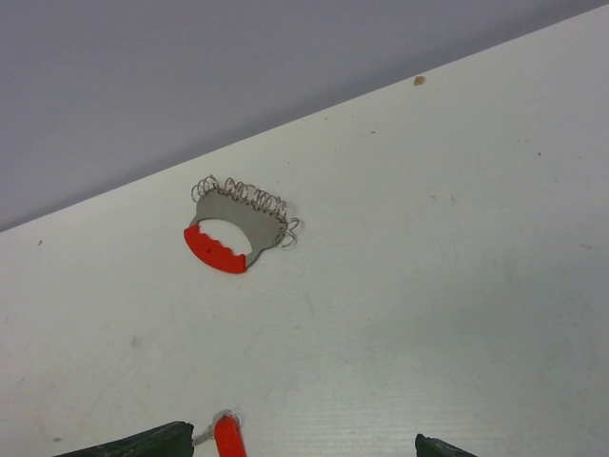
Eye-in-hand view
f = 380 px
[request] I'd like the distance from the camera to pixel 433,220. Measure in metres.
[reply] About 0.300 m
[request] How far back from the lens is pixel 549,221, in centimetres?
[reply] About 26.2 cm
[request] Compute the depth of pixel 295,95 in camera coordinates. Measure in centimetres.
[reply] About 45.8 cm
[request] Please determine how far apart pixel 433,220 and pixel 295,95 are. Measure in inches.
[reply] About 9.8 in
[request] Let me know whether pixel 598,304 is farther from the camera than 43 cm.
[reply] No
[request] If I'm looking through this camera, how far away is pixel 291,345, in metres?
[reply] About 0.315 m
